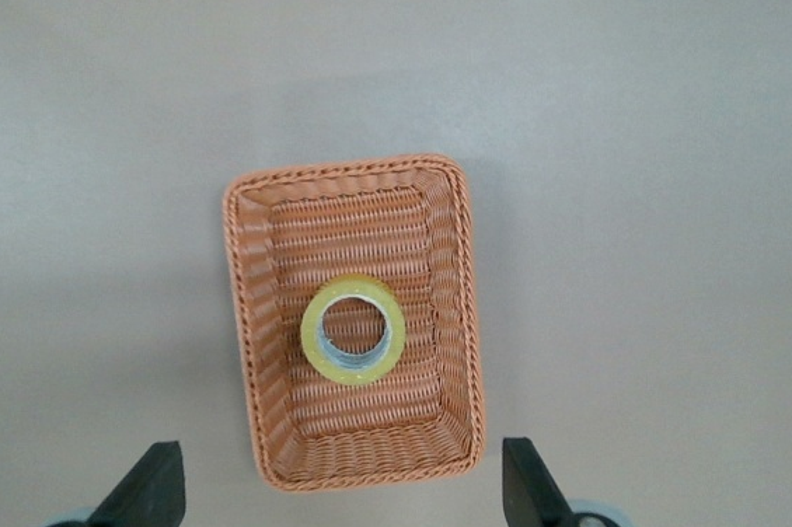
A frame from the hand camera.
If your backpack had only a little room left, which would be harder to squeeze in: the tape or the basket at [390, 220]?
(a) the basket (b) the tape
(a)
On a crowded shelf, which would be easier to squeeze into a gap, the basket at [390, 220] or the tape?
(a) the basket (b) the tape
(b)
